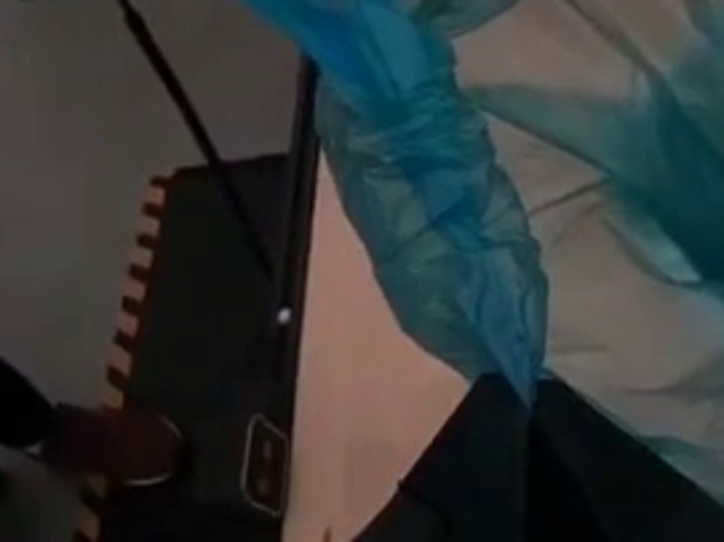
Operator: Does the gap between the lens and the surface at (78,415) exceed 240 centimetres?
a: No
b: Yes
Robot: a
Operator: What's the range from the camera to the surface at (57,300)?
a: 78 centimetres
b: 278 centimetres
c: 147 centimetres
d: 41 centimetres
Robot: c
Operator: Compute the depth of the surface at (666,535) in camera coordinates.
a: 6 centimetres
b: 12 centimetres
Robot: a
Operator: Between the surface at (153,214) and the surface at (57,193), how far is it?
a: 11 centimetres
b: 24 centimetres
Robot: b
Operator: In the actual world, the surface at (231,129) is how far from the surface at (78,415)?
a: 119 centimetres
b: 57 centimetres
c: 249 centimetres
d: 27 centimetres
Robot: b
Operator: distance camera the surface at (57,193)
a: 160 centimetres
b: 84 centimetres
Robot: a
